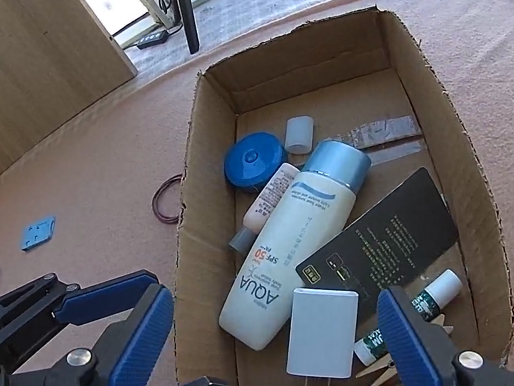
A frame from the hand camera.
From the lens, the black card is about 0.187m away.
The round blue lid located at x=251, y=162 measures 0.049m across.
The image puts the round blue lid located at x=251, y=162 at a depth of 0.258m.
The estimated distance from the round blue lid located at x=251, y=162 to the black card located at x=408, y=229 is 0.127m.
